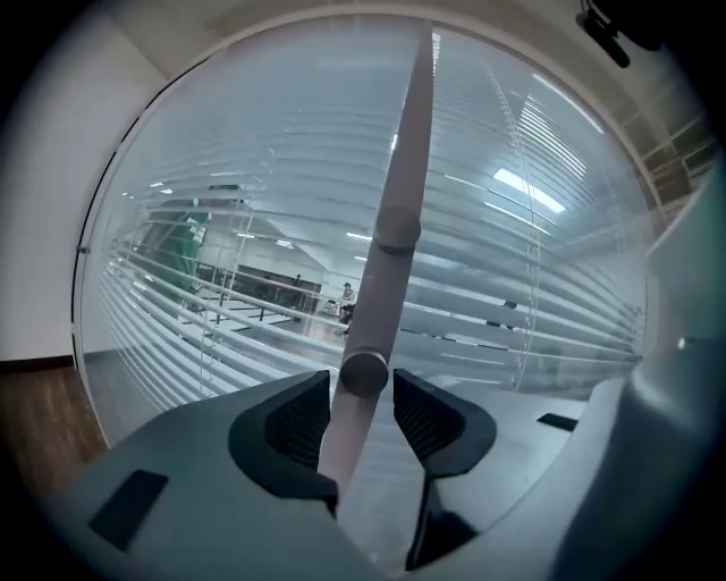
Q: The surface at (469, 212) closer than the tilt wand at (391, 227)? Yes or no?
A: No.
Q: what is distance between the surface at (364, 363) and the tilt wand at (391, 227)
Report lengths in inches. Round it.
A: That's roughly 3 in.
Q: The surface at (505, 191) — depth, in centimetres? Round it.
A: The camera is 16 cm from the surface at (505, 191).
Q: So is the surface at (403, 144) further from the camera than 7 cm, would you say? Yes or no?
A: Yes.
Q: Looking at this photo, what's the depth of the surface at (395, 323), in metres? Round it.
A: Roughly 0.11 m.
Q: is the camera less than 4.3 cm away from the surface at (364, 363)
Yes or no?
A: No.
